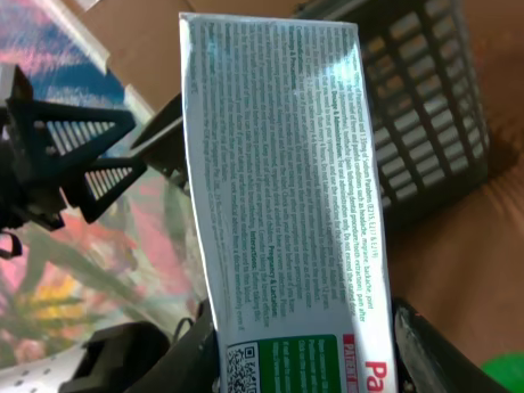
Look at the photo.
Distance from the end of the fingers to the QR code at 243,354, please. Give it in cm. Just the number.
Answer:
1.9
